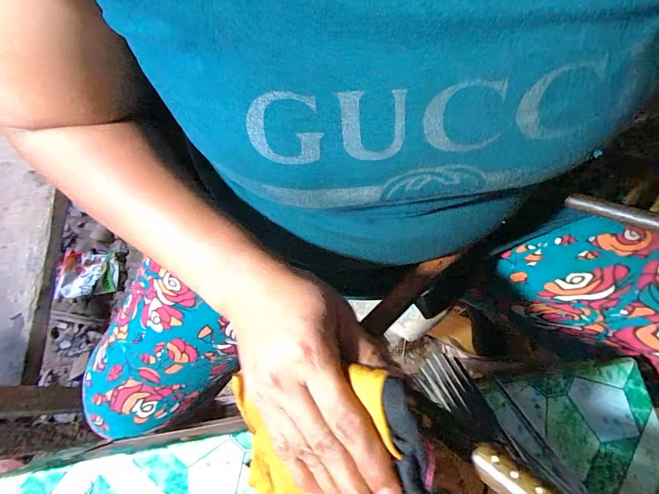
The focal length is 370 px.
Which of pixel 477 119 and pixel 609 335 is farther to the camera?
pixel 609 335

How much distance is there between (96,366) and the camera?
1.332 feet

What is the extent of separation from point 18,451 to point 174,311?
0.434 metres

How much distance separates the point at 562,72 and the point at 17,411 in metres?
0.749

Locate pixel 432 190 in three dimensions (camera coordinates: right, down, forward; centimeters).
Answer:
(6.0, -3.3, 21.4)

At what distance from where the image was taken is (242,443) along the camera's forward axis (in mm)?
297

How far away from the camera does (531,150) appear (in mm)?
191

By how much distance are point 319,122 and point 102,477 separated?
320mm

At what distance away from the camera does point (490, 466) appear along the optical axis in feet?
0.630

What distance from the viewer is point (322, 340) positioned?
0.192 meters

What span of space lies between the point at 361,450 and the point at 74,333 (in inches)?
38.35

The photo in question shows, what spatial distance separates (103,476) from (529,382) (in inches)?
13.80

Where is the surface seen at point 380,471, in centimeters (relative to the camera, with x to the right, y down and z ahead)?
(2.5, 11.0, 17.9)

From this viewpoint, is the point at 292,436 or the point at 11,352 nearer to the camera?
the point at 292,436

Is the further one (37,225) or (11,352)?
(37,225)

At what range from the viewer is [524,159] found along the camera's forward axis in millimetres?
195

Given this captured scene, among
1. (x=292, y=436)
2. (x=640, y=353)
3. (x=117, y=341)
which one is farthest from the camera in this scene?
(x=117, y=341)

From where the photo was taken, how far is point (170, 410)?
0.415m

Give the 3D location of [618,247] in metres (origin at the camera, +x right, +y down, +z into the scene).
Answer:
(0.262, 0.000, 0.333)

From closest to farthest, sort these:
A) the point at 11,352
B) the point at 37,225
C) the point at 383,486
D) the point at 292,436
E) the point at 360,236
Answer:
the point at 383,486
the point at 292,436
the point at 360,236
the point at 11,352
the point at 37,225

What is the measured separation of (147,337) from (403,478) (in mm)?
322

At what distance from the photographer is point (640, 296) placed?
1.050 ft

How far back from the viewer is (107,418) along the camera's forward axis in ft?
1.300
